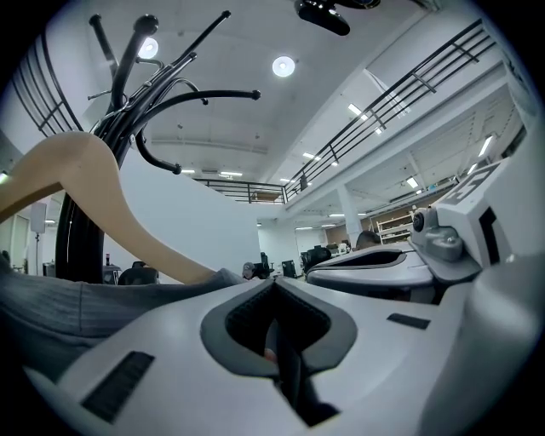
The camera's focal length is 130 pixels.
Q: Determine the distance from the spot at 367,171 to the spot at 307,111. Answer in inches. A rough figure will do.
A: Roughly 119in.
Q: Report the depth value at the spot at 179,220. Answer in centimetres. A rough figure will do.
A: About 186cm.
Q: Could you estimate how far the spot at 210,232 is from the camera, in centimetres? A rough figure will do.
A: 207cm, roughly.
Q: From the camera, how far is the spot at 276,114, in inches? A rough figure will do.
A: It's 149in away.
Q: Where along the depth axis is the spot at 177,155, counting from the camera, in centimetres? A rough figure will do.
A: Close to 454cm.
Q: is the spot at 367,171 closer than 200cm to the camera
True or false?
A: False.
